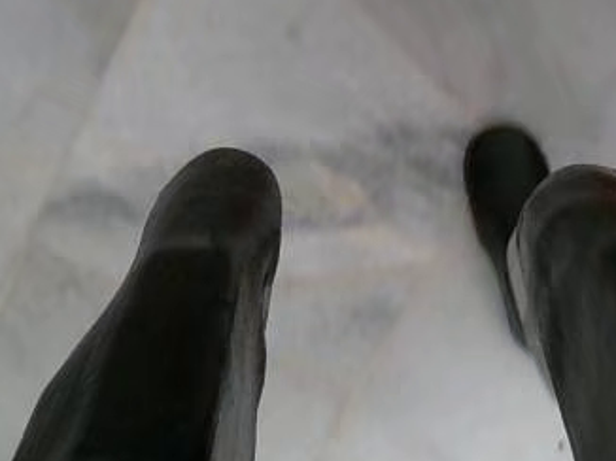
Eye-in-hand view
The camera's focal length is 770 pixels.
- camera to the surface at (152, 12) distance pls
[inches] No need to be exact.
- 25 inches.
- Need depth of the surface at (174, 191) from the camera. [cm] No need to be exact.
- Somewhere near 10 centimetres.
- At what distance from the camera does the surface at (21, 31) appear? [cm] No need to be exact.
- About 66 centimetres.
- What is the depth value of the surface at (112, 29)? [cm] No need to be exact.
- Roughly 65 centimetres.
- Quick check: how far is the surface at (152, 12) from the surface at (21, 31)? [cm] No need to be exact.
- About 11 centimetres apart.
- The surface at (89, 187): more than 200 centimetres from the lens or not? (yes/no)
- No.
